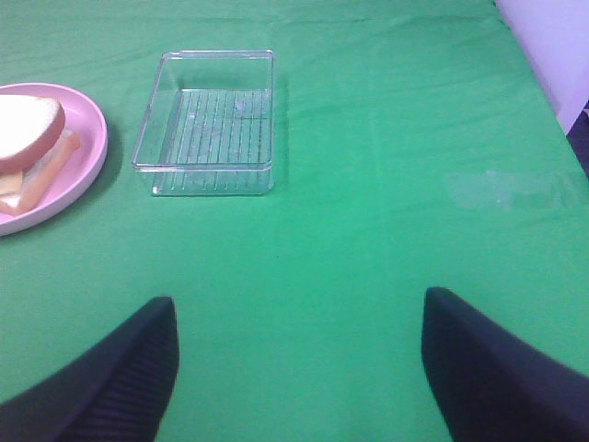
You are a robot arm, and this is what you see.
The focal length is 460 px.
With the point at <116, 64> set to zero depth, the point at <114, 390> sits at -52.5 cm.
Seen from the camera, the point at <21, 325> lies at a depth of 37.7 cm.
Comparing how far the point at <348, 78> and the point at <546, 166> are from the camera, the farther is the point at <348, 78>.
